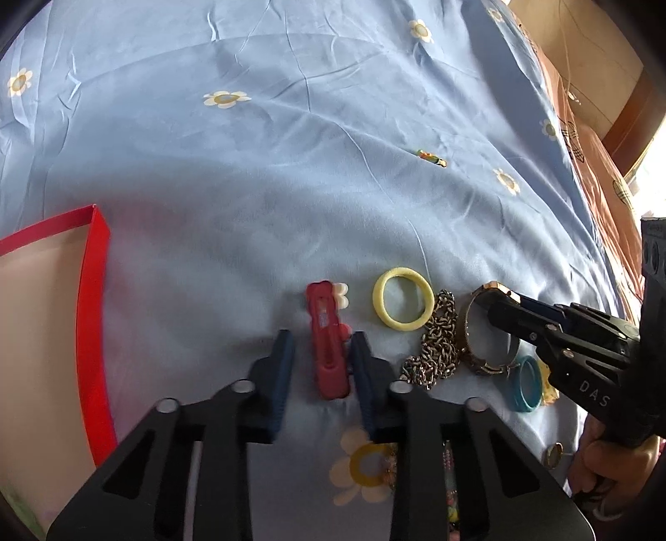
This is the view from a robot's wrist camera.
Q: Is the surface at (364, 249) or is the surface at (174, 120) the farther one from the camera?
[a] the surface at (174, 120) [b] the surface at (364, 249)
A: a
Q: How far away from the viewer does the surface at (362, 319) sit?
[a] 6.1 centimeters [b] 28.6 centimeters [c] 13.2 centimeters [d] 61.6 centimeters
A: c
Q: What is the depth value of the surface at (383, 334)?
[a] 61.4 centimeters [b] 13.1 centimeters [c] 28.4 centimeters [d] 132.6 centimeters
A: b
